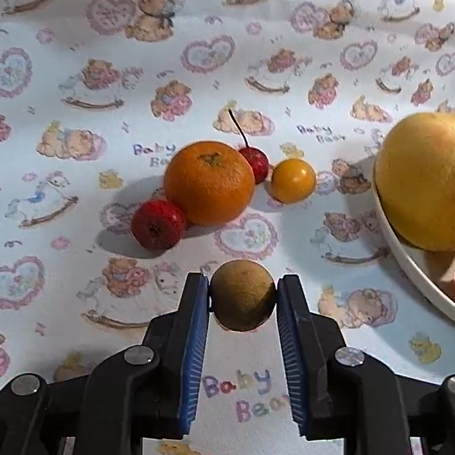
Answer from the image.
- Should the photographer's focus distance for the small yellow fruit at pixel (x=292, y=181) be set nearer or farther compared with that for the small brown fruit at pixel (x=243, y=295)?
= farther
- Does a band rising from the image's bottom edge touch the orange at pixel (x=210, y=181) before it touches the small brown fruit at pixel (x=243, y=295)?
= no
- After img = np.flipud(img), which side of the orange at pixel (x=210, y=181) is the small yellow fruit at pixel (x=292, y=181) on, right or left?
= right
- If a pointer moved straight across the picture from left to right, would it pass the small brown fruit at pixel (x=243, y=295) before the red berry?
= no
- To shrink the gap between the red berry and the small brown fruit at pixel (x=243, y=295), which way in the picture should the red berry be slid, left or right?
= right
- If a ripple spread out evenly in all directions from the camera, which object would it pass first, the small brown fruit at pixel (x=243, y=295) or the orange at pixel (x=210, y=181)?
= the small brown fruit
